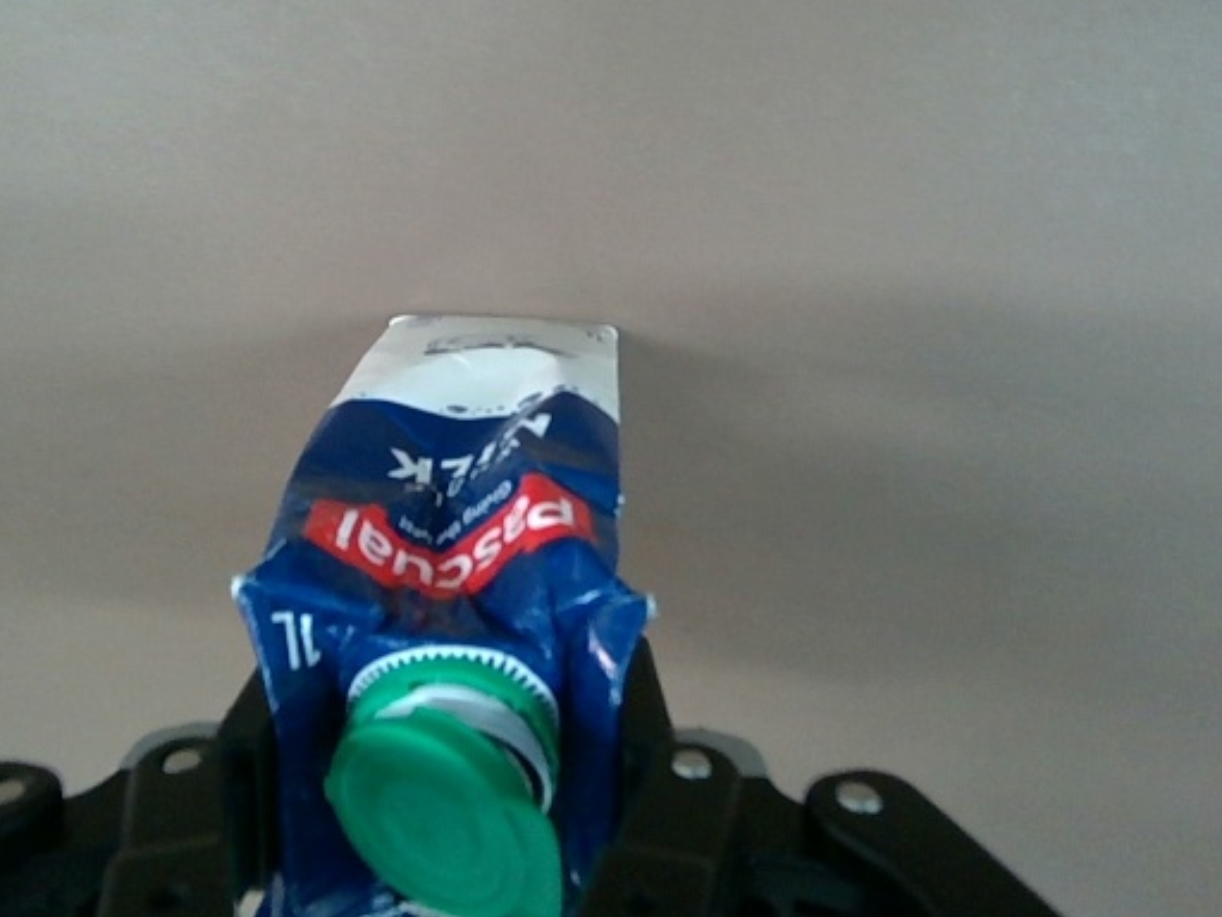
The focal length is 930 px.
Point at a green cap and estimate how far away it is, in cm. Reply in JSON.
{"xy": [445, 765], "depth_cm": 11.3}
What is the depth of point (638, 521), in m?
0.321
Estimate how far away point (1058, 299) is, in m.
0.298
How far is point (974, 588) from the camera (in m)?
0.321
